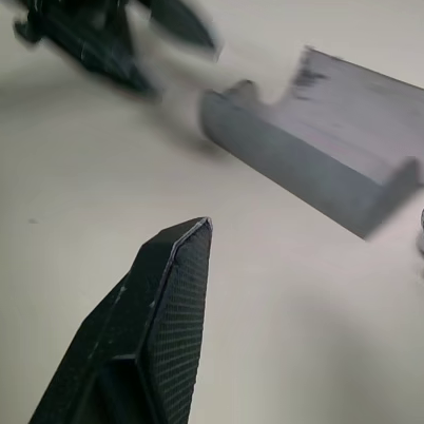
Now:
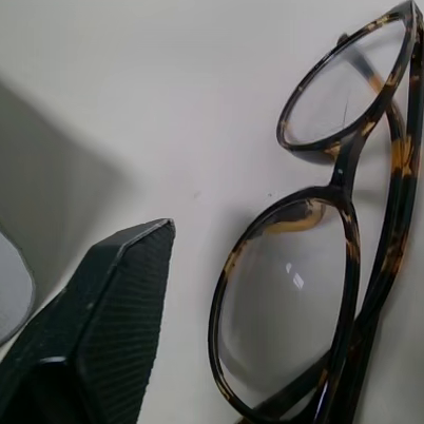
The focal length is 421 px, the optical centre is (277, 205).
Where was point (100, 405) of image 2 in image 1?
on the gripper
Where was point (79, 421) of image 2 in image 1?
on the gripper
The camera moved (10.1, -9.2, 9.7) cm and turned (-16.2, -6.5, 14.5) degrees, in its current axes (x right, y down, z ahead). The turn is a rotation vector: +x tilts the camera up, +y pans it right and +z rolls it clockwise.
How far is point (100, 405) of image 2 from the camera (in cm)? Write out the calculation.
In image 1: it moves with the camera, so can't triangulate
Estimated depth ≈ 6.0 cm
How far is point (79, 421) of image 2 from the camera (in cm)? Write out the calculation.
In image 1: it moves with the camera, so can't triangulate
Estimated depth ≈ 5.9 cm
